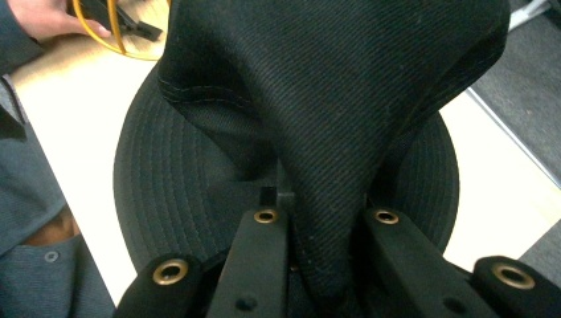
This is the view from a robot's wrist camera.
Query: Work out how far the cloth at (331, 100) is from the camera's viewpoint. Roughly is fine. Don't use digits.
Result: seven centimetres
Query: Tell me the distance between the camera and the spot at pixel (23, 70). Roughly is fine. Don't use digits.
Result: forty-four centimetres
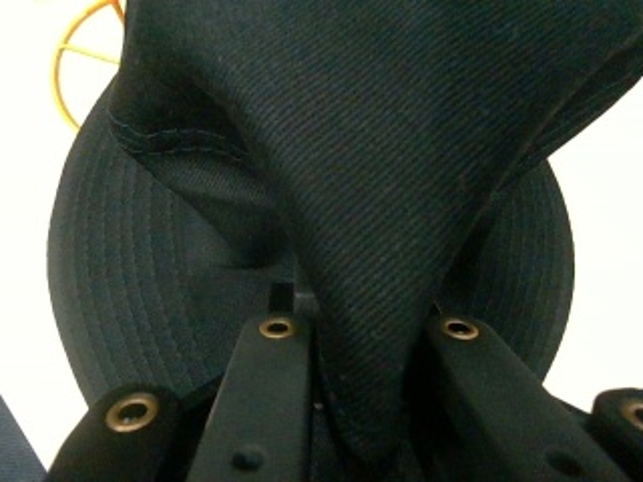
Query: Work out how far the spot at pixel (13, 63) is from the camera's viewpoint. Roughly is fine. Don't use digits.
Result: thirty-six centimetres
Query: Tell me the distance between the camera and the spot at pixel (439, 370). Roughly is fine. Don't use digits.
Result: seven centimetres
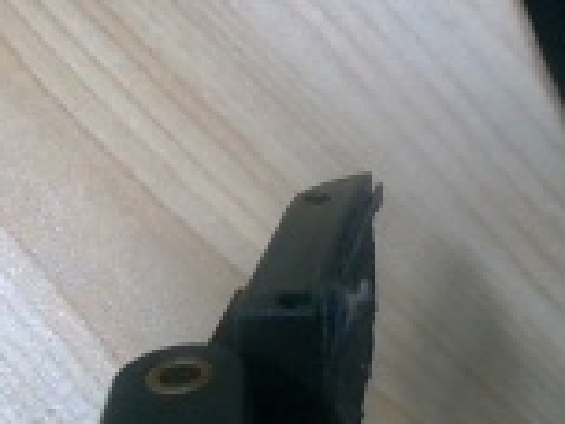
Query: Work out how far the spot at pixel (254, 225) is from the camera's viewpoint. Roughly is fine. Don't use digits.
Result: fourteen centimetres
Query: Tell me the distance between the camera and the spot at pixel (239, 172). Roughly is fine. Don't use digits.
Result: fourteen centimetres
